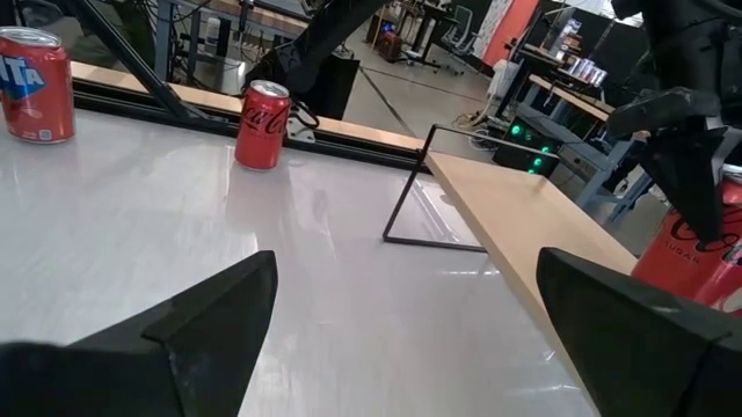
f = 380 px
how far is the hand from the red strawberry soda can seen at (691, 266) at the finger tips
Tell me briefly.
294 millimeters in a straight line.
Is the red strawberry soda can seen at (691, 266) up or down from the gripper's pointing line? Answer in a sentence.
Shift down.
